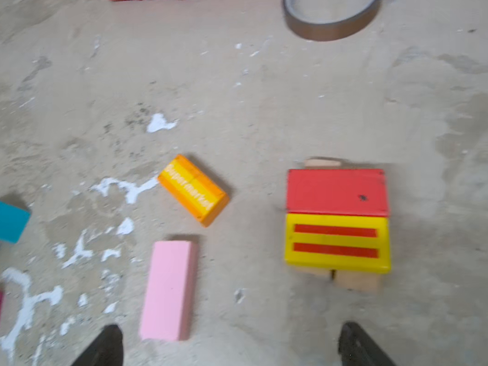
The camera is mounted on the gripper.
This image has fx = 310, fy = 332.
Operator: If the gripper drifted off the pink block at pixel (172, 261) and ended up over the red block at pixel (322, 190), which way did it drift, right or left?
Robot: Right
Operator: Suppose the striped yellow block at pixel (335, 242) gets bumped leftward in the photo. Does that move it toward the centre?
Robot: Yes
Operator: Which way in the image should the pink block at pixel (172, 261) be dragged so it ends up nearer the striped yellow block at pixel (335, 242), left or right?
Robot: Right
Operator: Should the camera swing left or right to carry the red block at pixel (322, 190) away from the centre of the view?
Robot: Left
